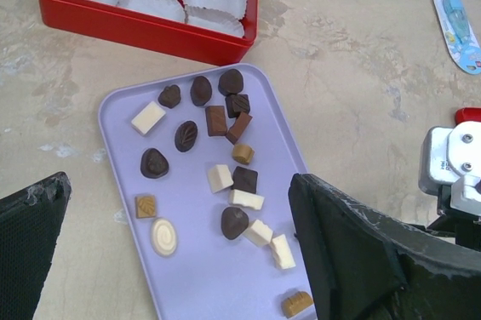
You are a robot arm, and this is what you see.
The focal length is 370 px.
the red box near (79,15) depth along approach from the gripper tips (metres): 0.274
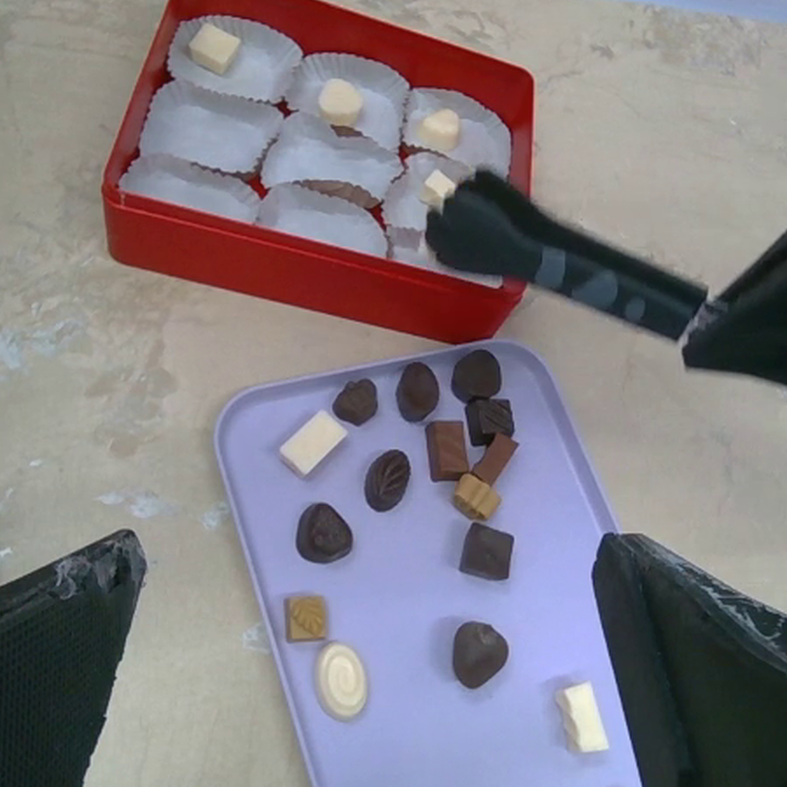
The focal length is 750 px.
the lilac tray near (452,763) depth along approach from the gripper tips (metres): 0.050
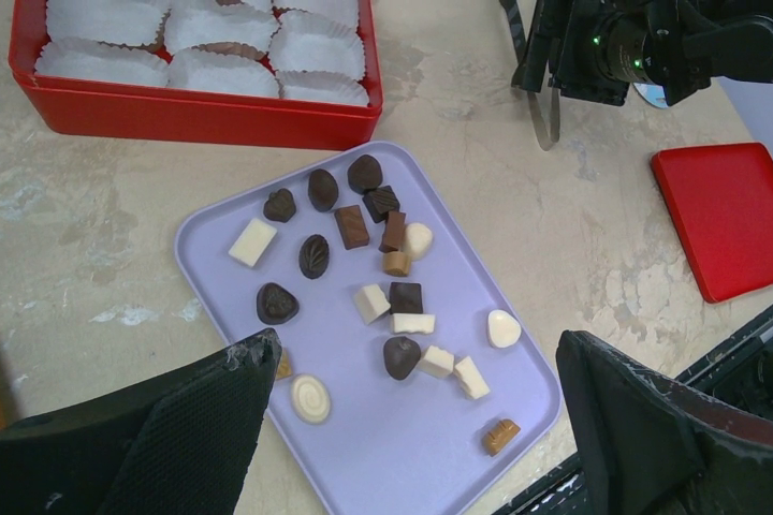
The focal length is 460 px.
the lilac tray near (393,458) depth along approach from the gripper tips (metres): 0.047
